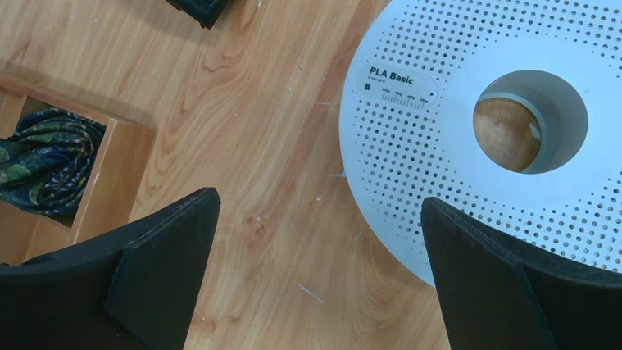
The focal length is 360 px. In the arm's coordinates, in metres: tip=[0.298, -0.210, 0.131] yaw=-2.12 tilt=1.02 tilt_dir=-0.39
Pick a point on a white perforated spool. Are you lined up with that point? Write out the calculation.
White perforated spool: at (499, 15)
Spot straight below the gripper: (360, 201)
Gap right in the picture ≈ 0.086 m
Gap up in the picture ≈ 0.099 m
Picture right, in the arm's axes = (cos(yaw), sin(yaw)) = (cos(-2.12), sin(-2.12)) = (-0.522, -0.853)
Picture up, in the arm's axes = (-sin(yaw), cos(yaw)) = (0.853, -0.522)
Move = gap right · picture right + gap up · picture up = 0.086 · (-0.522, -0.853) + 0.099 · (0.853, -0.522) = (0.040, -0.125) m
Target = tip + move = (0.298, -0.210) + (0.040, -0.125) = (0.338, -0.335) m
Distance to move = √(0.040² + (-0.125)²) = 0.131 m
Lined up (within 0.02 m)? 0.131 ≥ 0.02, so no
